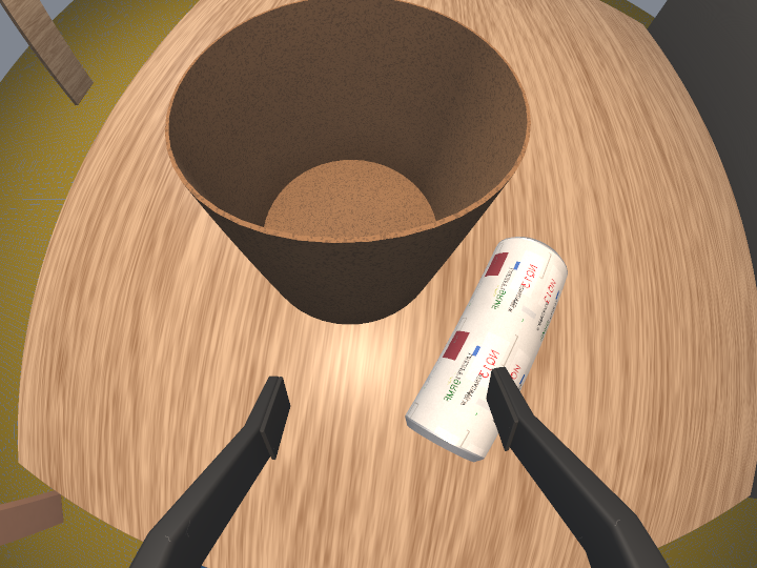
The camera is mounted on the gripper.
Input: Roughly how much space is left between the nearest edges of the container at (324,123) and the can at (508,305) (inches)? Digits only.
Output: 1.1
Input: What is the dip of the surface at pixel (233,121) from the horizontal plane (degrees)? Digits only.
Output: 90
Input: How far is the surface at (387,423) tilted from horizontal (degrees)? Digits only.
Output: 0
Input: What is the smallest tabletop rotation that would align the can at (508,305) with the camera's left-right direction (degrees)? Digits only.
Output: 59
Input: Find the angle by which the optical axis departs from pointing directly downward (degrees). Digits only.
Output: 16
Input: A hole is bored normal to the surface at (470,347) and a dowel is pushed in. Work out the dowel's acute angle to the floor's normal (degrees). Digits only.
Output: 43
